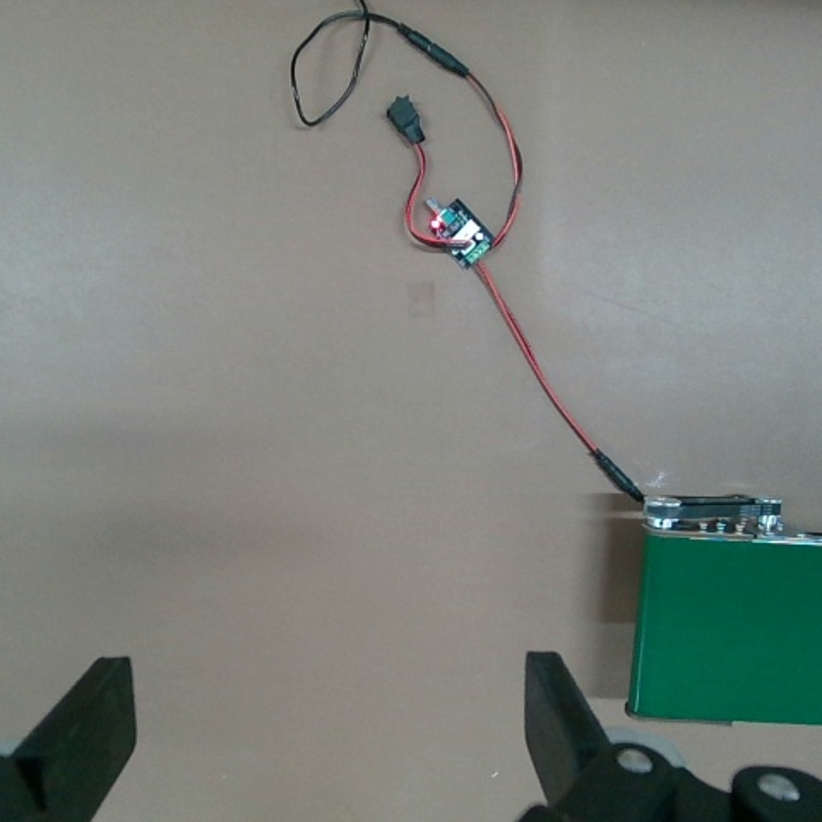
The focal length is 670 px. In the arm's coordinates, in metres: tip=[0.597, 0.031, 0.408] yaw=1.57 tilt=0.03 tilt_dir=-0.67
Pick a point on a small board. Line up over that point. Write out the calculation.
Small board: pixel (456, 232)
Where the gripper would land: (373, 435)
Offset right in the picture ≈ 0.073 m
Offset up in the picture ≈ 0.170 m
Picture right, in the arm's axes = (cos(yaw), sin(yaw)) = (cos(1.57), sin(1.57)) = (0.001, 1.000)
Picture up, in the arm's axes = (-sin(yaw), cos(yaw)) = (-1.000, 0.001)
Move = offset right × picture right + offset up × picture up = 0.073 × (0.001, 1.000) + 0.170 × (-1.000, 0.001) = (-0.170, 0.073) m
Target = tip + move = (0.597, 0.031) + (-0.170, 0.073) = (0.427, 0.104) m
Length of the move = √((-0.170)² + 0.073²) = 0.185 m
Lined up before moving (within 0.02 m)? 0.185 ≥ 0.02, so no
